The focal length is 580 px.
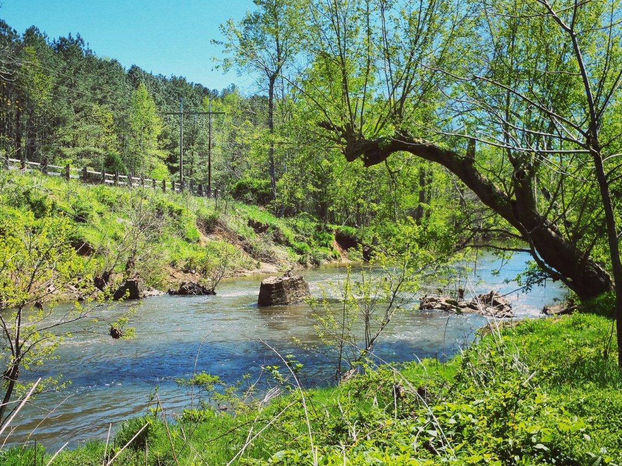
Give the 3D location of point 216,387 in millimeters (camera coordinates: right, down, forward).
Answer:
(-1804, 2933, 10841)

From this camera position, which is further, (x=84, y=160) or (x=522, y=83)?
(x=84, y=160)

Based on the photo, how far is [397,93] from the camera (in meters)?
15.7

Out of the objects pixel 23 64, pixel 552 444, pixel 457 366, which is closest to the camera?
pixel 552 444

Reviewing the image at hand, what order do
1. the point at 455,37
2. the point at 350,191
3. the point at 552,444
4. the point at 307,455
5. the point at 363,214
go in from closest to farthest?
the point at 307,455, the point at 552,444, the point at 455,37, the point at 350,191, the point at 363,214

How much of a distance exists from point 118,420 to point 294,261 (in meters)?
28.5

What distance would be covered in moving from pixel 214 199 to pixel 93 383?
31.0 m

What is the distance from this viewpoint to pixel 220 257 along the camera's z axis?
30.4 metres

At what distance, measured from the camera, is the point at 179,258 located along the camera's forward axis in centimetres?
2834

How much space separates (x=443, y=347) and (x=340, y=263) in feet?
84.6

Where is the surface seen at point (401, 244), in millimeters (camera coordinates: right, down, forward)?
(1938, 240, 12684)

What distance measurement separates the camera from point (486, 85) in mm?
13367

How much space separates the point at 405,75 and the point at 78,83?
174 ft

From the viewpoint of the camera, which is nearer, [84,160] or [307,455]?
[307,455]

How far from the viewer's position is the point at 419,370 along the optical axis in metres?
10.3

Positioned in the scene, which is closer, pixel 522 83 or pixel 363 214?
pixel 522 83

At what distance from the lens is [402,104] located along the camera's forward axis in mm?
14827

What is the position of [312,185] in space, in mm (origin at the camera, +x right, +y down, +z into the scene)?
(19, -3394, 41097)

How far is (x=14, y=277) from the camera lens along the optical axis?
704cm

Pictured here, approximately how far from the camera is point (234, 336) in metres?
15.6

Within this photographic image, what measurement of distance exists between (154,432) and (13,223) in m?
3.64

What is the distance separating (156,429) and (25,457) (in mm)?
1851

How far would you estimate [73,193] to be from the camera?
1107 inches
